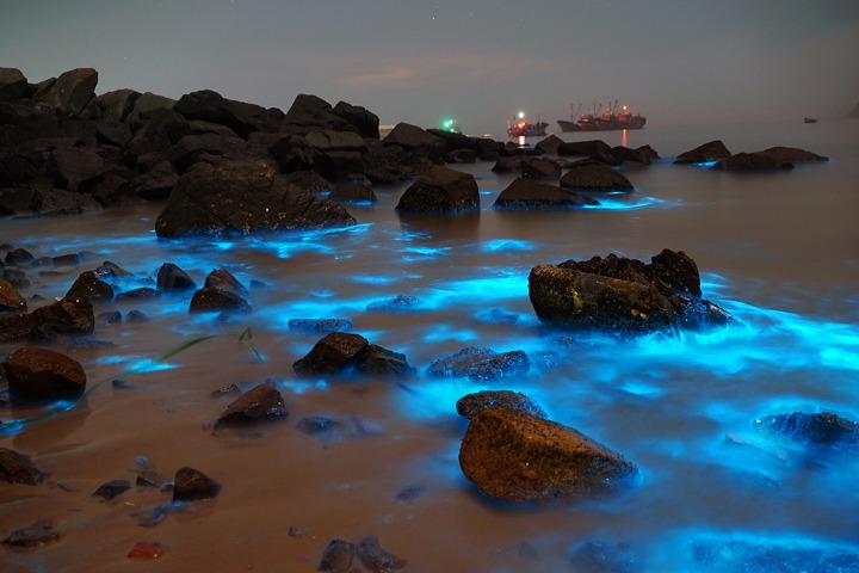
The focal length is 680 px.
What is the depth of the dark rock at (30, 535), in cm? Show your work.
Opposite edges: (0, 544), (54, 526)
True span ≈ 14.4 cm
Span in pixels = √((54 − 0)² + (544 − 526)²) = 57 px
Distance from the camera = focal length × true span ÷ span in pixels = 680 × 14.4 ÷ 57 = 171.8 cm
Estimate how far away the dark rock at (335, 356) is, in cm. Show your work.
Opposite edges: (293, 370), (369, 343)
True span ≈ 33.7 cm
Span in pixels = √((369 − 293)² + (370 − 343)²) = 81 px
Distance from the camera = focal length × true span ÷ span in pixels = 680 × 33.7 ÷ 81 = 282.9 cm
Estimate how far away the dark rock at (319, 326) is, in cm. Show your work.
Opposite edges: (287, 325), (351, 326)
True span ≈ 33.6 cm
Span in pixels = √((351 − 287)² + (326 − 325)²) = 64 px
Distance from the camera = focal length × true span ÷ span in pixels = 680 × 33.6 ÷ 64 = 357.0 cm
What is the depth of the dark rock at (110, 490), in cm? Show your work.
Opposite edges: (96, 497), (128, 481)
True span ≈ 10.2 cm
Span in pixels = √((128 − 96)² + (497 − 481)²) = 36 px
Distance from the camera = focal length × true span ÷ span in pixels = 680 × 10.2 ÷ 36 = 192.7 cm
